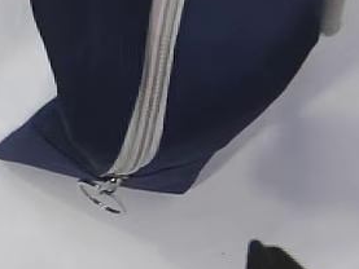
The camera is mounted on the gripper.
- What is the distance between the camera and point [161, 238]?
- Around 42.0 cm.
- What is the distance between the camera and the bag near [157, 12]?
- Around 23.7 cm.
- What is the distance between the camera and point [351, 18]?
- Around 51.9 cm.
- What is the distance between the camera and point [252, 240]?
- Around 43.7 cm.
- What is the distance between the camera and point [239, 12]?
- Around 24.4 cm.
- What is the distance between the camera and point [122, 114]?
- Around 26.2 cm.
